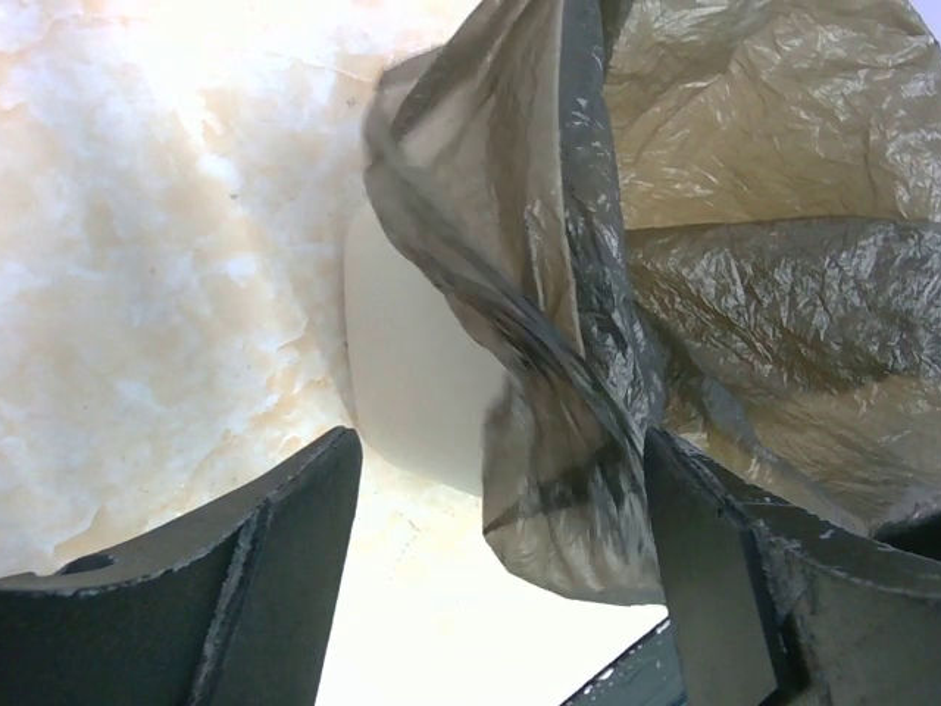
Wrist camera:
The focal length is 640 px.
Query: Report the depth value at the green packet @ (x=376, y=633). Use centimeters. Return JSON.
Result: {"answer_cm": null}
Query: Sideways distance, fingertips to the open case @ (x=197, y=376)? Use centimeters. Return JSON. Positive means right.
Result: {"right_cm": null}
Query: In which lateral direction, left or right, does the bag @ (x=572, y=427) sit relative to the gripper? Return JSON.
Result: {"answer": "right"}
